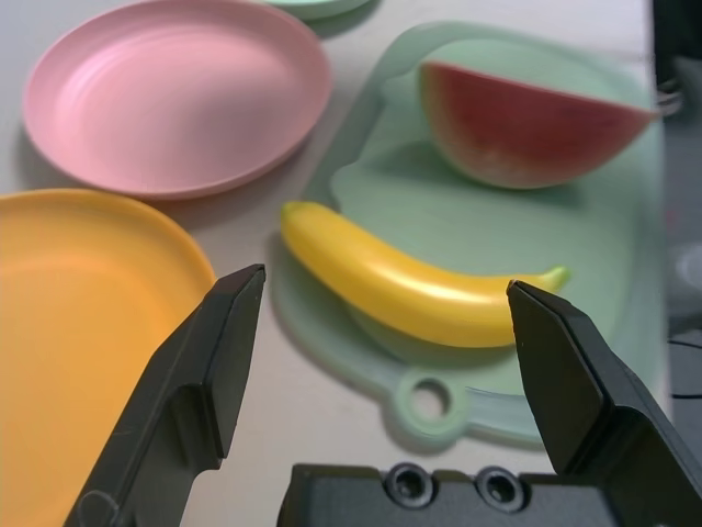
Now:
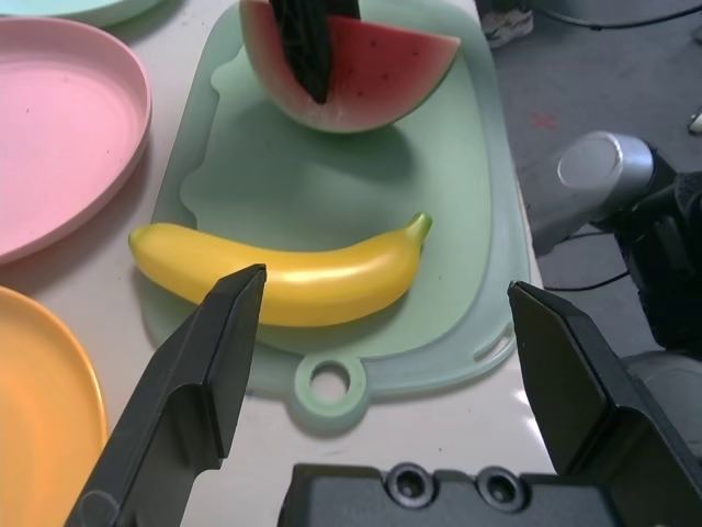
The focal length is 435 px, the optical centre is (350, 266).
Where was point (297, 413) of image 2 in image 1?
[392, 420]
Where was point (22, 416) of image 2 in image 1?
[153, 337]
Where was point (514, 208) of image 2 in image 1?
[655, 289]
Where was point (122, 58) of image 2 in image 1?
[311, 51]
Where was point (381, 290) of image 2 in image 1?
[509, 328]
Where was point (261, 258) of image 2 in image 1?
[403, 263]
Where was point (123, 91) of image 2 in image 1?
[303, 79]
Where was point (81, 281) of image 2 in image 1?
[227, 235]
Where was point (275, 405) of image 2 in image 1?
[371, 405]
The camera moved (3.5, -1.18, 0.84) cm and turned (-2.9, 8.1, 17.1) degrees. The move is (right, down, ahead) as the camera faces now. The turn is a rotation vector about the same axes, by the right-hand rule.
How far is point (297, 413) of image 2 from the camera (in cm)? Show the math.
Same point in image 1: (392, 420)
Lens distortion: small
With the camera's turn undone = (392, 420) rotated by (2.9, -8.1, -17.1) degrees = (370, 385)
Shift in x = 370 - 297 = 73 px
Pixels from centre = 370 - 350 = 20 px
Depth = (focal length * move right - pixels from centre * move ahead) / shift = (435 * 3.5 - 20 * 0.84) / 73 = (1522.5 - 16.8) / 73 = 1505.7 / 73 = 20.6 cm
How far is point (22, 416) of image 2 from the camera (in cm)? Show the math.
Same point in image 1: (153, 337)
Lens distortion: small
With the camera's turn undone = (153, 337) rotated by (2.9, -8.1, -17.1) degrees = (106, 387)
Shift in x = 106 - 22 = 84 px
Pixels from centre = 106 - 350 = -244 px
Depth = (focal length * move right - pixels from centre * move ahead) / shift = (435 * 3.5 - (-244) * 0.84) / 84 = (1522.5 - (-204.96)) / 84 = 1727.46 / 84 = 20.6 cm
